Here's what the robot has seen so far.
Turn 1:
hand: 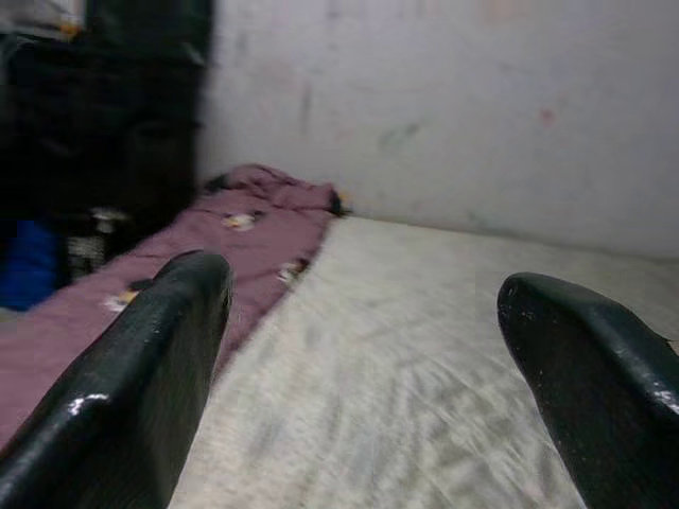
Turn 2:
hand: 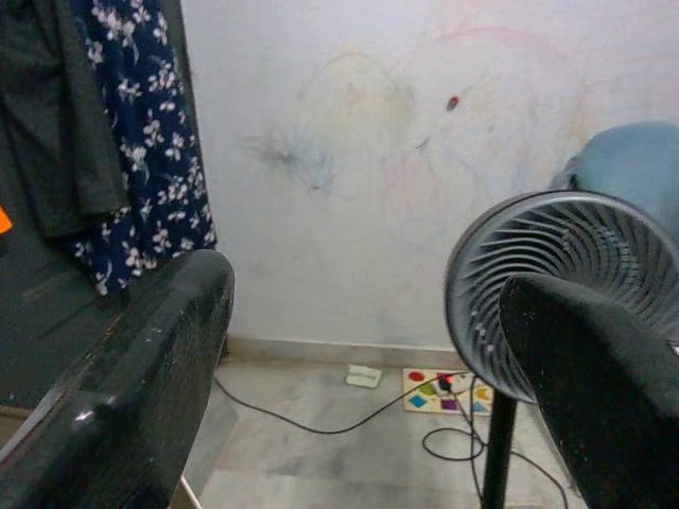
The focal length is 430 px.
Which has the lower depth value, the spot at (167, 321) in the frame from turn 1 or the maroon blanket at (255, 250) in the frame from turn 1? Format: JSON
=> {"value": "spot at (167, 321) in the frame from turn 1"}
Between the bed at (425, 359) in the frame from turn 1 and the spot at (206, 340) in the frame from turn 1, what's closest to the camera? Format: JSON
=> {"value": "spot at (206, 340) in the frame from turn 1"}
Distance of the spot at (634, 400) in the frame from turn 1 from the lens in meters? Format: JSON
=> {"value_m": 0.062}
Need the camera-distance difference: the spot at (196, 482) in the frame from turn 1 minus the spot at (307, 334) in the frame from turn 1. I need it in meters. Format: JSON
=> {"value_m": -0.292}
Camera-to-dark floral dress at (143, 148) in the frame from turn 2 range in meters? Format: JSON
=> {"value_m": 0.922}
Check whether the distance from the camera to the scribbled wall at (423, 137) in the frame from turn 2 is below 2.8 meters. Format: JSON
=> {"value": true}
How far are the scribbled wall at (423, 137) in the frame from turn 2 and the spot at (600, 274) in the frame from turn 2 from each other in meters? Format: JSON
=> {"value_m": 0.782}
